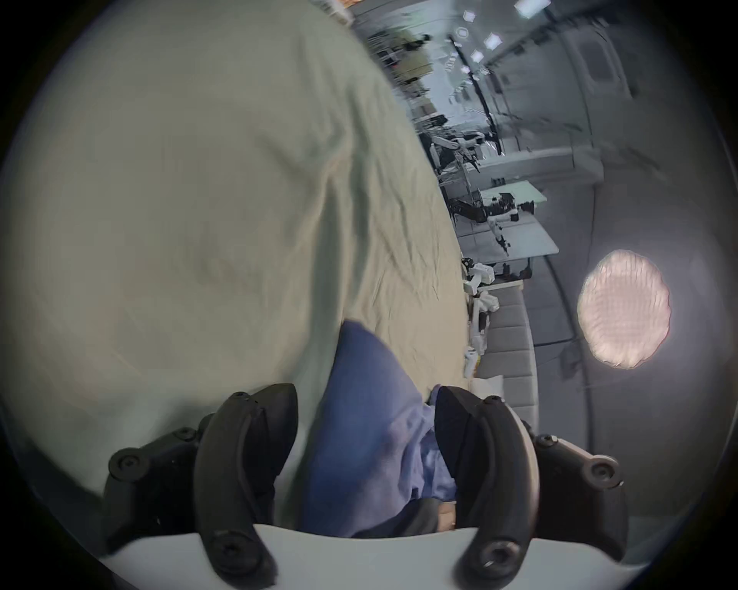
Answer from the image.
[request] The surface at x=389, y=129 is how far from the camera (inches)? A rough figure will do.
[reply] 15 inches
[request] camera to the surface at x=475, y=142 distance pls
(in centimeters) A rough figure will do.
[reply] 288 centimeters
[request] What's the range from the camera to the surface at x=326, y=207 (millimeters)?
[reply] 155 millimeters
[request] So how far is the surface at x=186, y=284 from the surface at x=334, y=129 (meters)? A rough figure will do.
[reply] 0.21 meters
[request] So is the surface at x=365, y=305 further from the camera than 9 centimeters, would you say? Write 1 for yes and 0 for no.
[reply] 1
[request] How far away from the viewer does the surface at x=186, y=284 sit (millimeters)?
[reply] 68 millimeters
